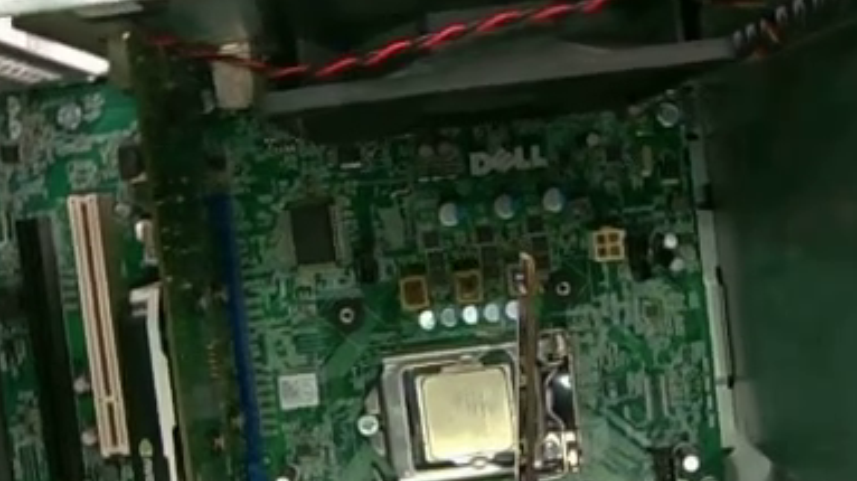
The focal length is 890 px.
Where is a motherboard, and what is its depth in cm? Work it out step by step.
Location: (256, 323)
Edge pixels: (2, 406), (717, 334)
Span in the image = sqrt((717 - 2)^2 + (406 - 334)^2) = 719 px
True span ≈ 24.7 cm
Depth = focal length * true span / span in the image = 890 * 24.7 / 719 = 30.6 cm
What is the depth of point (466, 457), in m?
0.303
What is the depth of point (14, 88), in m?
0.290
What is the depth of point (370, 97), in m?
0.161
